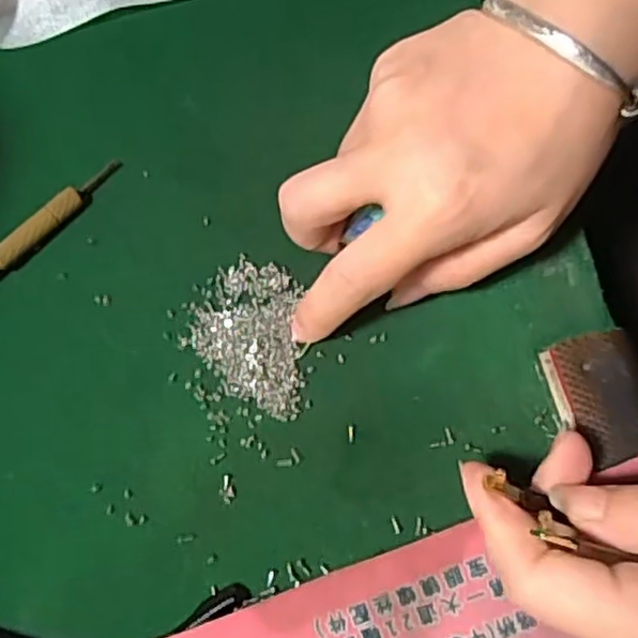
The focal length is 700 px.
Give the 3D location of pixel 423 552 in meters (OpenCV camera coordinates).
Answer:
(0.034, 0.079, 0.239)

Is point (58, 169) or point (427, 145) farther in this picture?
point (58, 169)

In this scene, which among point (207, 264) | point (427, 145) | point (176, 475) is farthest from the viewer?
point (207, 264)

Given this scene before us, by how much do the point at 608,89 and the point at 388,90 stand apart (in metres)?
0.063

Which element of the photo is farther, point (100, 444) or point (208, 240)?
point (208, 240)

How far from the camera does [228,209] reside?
0.899 ft

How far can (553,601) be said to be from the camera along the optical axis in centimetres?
19.2

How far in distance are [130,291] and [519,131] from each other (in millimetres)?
147

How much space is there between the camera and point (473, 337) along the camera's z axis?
0.879 ft

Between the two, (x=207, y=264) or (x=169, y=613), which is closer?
(x=169, y=613)

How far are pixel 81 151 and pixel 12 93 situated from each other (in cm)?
4.1

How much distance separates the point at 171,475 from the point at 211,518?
0.021 m

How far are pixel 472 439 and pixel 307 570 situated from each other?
74 millimetres

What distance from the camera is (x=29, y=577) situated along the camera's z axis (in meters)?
0.231

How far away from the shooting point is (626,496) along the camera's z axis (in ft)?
0.685

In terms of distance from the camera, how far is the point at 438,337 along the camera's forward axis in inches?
10.48

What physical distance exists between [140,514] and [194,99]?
166 mm

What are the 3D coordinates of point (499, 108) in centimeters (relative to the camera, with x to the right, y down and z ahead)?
(5.2, -6.2, 21.6)

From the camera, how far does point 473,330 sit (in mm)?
268

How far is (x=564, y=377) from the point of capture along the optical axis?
0.262m

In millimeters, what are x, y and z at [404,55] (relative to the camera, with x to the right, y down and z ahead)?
(26, -84, 230)

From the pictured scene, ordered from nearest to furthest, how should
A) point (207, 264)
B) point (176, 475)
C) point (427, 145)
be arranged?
point (427, 145) → point (176, 475) → point (207, 264)

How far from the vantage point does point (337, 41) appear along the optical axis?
0.301 m
